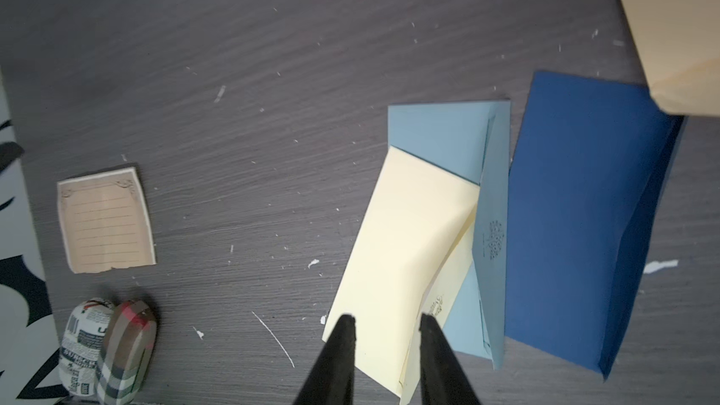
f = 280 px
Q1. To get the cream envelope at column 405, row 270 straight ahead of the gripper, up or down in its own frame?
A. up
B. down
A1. B

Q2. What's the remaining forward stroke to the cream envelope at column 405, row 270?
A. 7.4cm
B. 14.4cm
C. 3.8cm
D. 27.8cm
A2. B

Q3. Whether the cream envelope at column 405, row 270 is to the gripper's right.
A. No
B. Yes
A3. B

